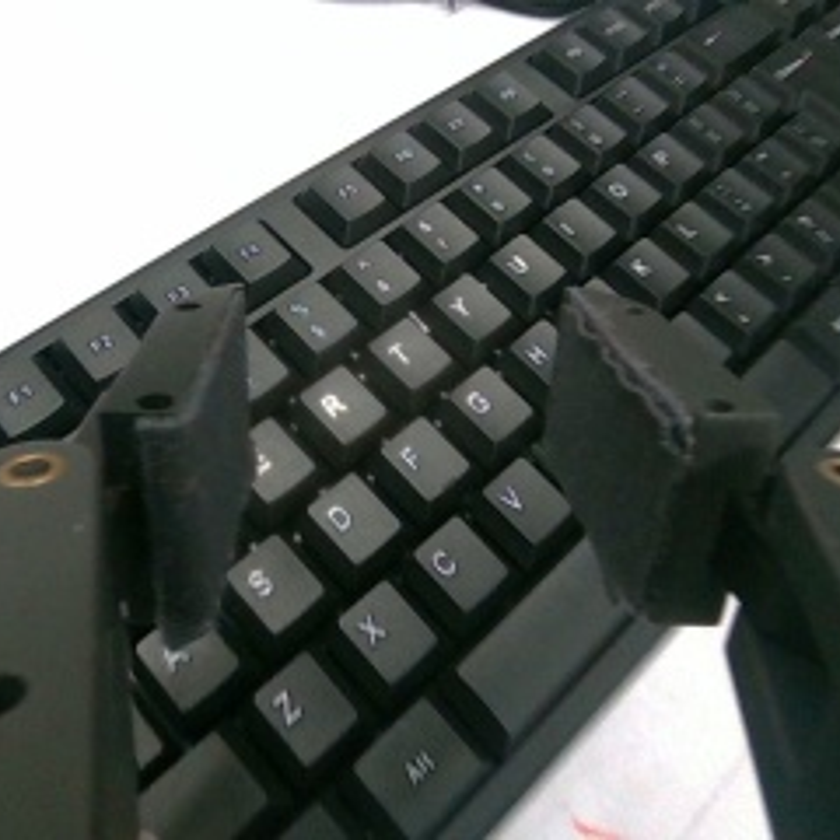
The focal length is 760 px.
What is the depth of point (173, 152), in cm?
20.7
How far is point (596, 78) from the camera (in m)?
0.207
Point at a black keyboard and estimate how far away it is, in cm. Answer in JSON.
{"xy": [764, 166], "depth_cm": 19.6}
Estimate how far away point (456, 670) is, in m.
0.131
